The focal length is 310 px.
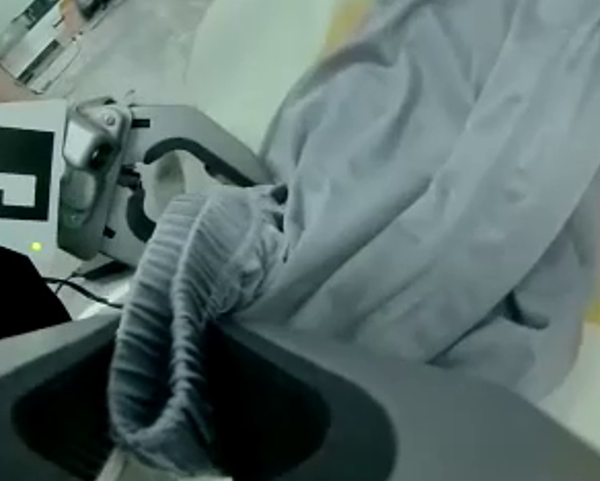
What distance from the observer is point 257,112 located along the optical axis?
253mm

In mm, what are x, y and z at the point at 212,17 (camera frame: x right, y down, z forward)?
(-95, -290, 329)

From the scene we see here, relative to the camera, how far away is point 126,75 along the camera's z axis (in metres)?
0.92

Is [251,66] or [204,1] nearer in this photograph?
[251,66]

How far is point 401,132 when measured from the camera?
159mm

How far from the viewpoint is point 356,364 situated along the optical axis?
85 millimetres

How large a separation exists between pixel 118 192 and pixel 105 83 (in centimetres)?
119.5

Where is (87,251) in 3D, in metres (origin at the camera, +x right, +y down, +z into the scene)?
(-0.132, 0.013, 0.168)

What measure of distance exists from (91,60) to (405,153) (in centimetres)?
180.2

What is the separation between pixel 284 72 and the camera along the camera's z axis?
0.25 m

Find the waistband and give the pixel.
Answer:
(171, 299)

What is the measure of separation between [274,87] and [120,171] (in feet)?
0.51

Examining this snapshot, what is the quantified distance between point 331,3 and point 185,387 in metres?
0.32

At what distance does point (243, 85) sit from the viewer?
272 millimetres

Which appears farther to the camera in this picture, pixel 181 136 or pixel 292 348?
pixel 181 136

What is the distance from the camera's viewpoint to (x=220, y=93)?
0.940 feet

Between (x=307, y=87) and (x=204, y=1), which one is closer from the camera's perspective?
(x=307, y=87)

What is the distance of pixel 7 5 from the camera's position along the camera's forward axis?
1.76 metres
